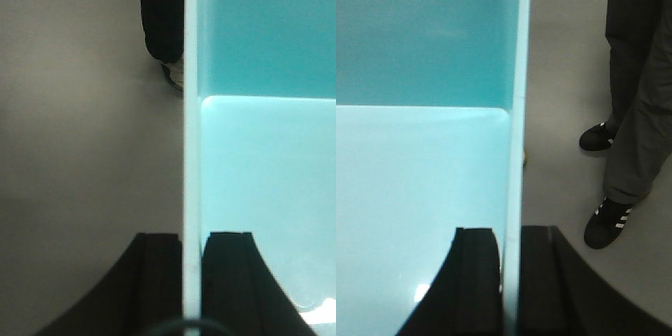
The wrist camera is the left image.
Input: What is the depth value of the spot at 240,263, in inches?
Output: 3.7 inches
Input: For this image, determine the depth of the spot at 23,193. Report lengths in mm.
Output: 1021 millimeters
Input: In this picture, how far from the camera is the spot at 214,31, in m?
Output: 0.216 meters
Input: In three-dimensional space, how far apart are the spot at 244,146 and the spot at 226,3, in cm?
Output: 7.9 centimeters
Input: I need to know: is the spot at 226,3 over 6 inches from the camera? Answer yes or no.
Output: Yes
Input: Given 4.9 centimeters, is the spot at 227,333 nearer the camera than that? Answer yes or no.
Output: No
